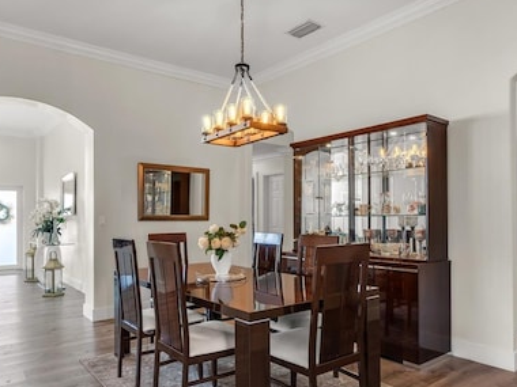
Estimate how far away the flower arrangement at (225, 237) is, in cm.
302.0
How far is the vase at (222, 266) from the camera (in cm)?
312.1
